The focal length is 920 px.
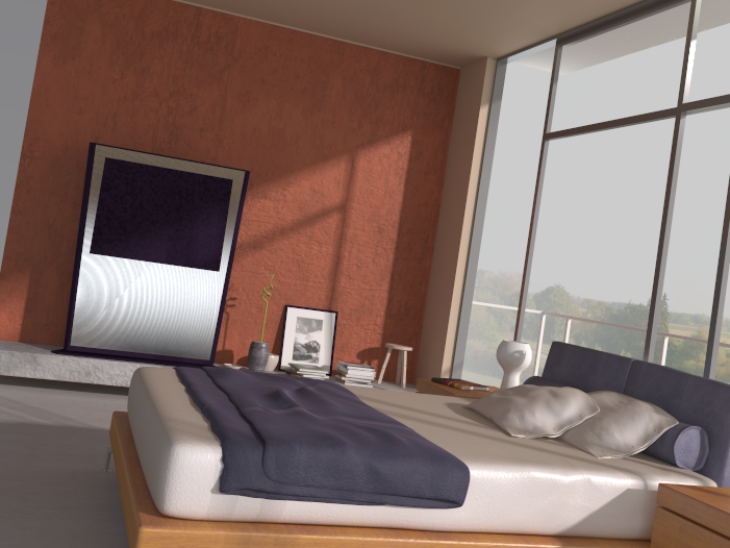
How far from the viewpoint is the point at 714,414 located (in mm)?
3948

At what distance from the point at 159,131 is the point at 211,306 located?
4.94 ft

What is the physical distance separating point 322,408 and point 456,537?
2.81 ft

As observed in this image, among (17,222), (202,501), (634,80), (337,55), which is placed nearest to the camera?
(202,501)

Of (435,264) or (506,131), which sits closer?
(435,264)

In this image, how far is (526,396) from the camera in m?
4.42

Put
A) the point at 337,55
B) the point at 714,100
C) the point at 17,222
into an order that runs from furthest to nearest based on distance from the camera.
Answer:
the point at 337,55
the point at 17,222
the point at 714,100

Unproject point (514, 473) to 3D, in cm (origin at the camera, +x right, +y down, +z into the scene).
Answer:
(56, 74, 343)

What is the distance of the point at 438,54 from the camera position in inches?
313

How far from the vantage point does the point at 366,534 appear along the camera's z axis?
3209 millimetres

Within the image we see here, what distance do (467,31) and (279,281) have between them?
2597 millimetres

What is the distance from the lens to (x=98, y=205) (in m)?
7.03

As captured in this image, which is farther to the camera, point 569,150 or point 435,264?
point 569,150

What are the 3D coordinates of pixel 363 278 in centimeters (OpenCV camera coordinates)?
(-1, 4, 811)

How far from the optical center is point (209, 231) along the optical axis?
7277 millimetres

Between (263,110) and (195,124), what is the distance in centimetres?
58

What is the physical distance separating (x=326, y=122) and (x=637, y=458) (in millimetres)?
4761

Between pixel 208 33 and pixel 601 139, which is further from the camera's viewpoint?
pixel 601 139

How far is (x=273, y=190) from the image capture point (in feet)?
25.7

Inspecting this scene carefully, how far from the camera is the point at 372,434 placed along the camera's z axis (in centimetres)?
346

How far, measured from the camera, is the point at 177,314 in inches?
283

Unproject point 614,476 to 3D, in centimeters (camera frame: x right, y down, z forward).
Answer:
(97, 78, 357)

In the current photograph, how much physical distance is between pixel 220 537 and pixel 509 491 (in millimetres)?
1065
